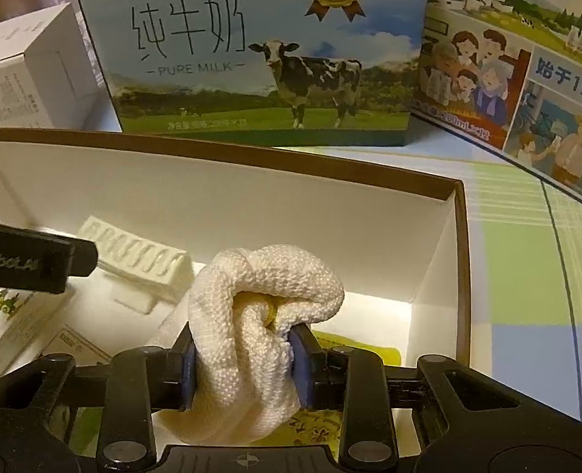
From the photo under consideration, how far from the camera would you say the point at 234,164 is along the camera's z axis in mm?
221

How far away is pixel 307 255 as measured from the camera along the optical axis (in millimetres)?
135

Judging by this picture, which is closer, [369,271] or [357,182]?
[357,182]

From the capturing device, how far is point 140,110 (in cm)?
35.4

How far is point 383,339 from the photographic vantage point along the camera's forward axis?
0.267 meters

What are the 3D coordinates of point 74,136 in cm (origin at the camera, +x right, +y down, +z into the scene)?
(-13.5, -6.3, 23.2)

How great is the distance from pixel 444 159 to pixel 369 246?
0.186 meters

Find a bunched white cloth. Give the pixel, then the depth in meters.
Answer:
(265, 292), 0.132 meters

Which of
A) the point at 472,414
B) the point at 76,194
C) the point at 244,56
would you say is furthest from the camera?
the point at 244,56

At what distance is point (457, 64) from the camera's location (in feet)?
1.131

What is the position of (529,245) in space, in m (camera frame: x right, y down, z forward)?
(0.203, 0.008, 0.313)

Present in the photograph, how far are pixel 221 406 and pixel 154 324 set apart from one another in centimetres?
17.5

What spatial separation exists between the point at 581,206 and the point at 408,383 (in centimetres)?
36.4

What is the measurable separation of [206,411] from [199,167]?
146 mm

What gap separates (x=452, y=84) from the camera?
1.189 feet

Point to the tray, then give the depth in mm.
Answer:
(136, 259), 259 mm

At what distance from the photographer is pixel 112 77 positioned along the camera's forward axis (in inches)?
12.80

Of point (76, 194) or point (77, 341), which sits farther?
point (76, 194)

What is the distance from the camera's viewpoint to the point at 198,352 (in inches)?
4.51

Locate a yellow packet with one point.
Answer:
(385, 355)
